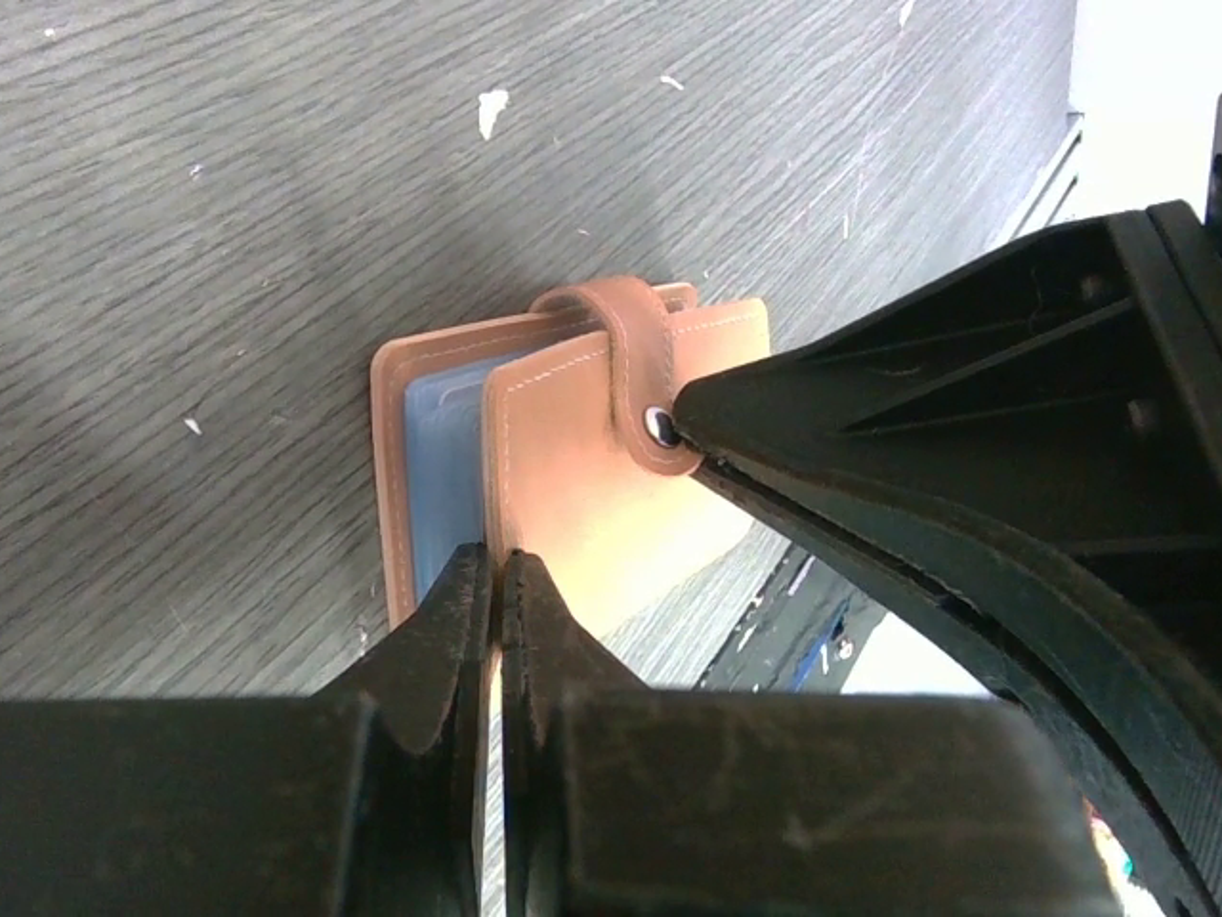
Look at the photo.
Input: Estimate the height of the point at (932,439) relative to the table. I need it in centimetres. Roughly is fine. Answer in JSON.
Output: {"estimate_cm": 8}
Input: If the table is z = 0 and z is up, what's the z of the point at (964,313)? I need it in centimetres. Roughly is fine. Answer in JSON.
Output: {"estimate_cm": 8}
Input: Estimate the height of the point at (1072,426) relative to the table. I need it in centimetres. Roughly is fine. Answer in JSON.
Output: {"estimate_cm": 10}
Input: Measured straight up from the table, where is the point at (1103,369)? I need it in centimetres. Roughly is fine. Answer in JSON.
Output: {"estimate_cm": 10}
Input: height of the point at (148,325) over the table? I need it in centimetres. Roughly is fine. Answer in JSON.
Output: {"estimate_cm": 0}
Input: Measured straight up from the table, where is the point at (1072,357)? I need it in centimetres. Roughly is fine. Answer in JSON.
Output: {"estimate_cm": 10}
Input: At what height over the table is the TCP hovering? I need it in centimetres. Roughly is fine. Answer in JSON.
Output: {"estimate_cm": 2}
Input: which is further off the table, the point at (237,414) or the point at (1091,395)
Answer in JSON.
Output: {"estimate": "point at (1091,395)"}
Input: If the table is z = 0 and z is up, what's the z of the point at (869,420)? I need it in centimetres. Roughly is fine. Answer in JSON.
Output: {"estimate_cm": 7}
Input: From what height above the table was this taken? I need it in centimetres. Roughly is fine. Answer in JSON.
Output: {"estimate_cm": 12}
